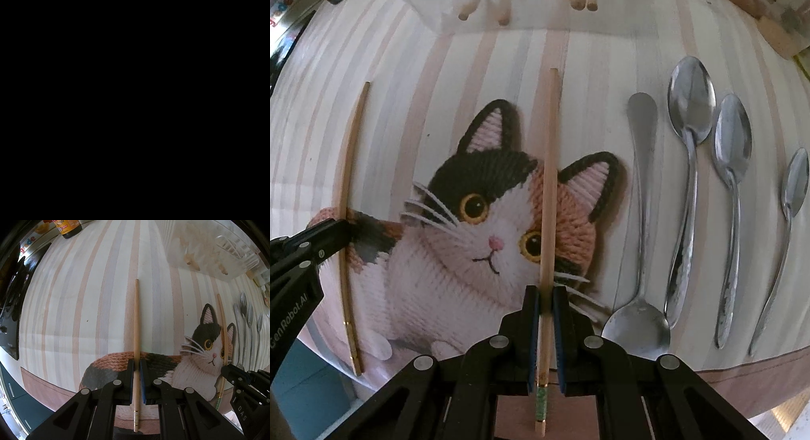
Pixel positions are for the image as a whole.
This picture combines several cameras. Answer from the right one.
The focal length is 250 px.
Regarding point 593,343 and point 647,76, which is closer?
point 593,343

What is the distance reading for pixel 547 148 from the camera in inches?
4.97

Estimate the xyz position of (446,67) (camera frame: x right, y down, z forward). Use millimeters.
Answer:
(-62, -100, 131)

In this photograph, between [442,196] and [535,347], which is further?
[442,196]

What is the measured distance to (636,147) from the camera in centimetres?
12.3

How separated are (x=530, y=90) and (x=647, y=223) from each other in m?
0.099

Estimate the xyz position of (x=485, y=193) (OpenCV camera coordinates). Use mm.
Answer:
(-29, -15, 129)

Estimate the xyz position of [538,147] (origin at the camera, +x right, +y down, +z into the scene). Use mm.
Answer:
(-1, -39, 127)

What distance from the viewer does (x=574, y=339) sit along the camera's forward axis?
77 mm

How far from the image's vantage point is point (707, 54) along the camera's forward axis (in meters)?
0.116

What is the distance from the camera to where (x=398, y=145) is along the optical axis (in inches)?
5.26

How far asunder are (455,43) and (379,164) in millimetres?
97

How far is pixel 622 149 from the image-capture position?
123 mm

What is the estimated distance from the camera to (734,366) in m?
0.116

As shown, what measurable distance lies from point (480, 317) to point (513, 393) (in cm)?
7.1

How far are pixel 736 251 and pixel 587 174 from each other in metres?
0.108

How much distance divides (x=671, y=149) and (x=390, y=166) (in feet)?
0.560

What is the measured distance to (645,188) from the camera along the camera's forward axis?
0.402ft

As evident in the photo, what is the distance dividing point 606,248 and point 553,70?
10.6 cm

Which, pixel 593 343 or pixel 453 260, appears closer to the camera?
pixel 593 343

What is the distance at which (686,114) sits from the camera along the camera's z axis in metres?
0.118
